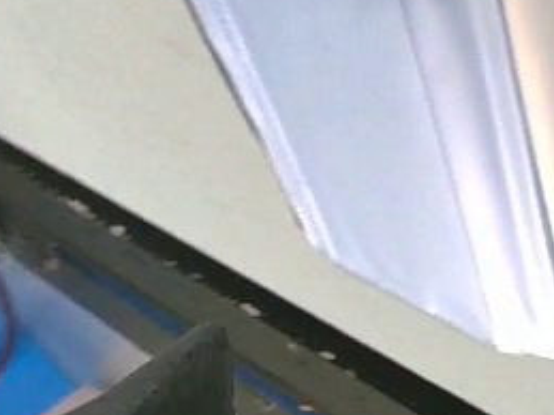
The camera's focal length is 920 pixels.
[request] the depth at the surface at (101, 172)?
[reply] about 34 cm
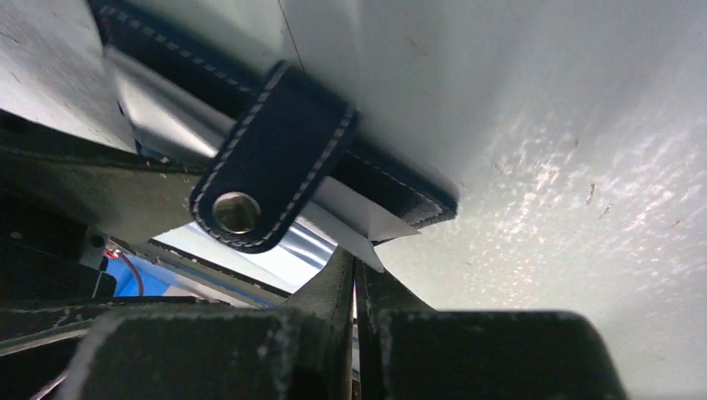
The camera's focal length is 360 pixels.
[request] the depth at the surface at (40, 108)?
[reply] about 17 cm
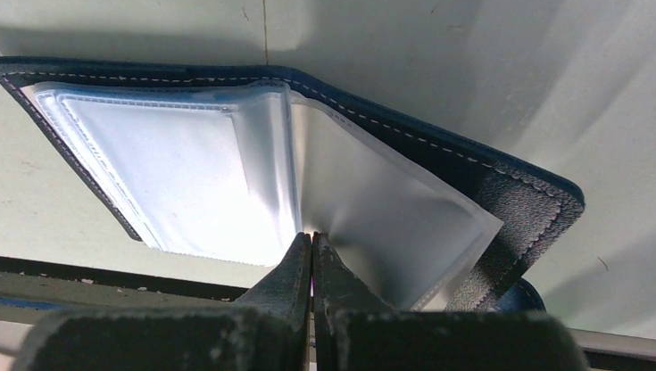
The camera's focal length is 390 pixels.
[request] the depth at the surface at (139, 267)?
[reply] about 22 cm
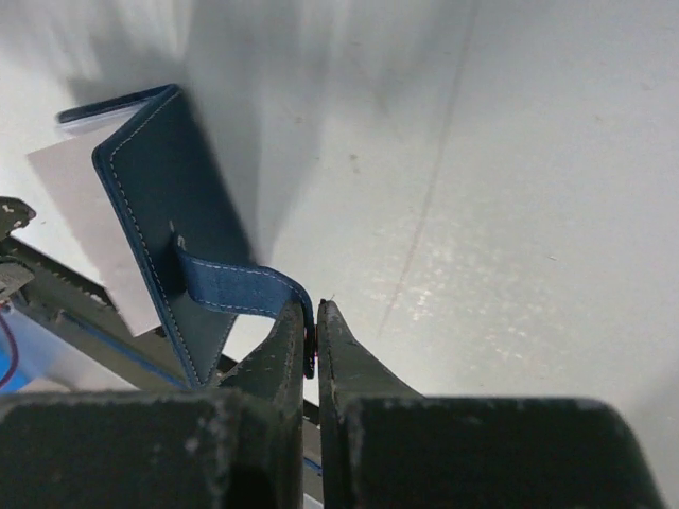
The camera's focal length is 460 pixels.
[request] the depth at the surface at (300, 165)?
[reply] about 18 cm
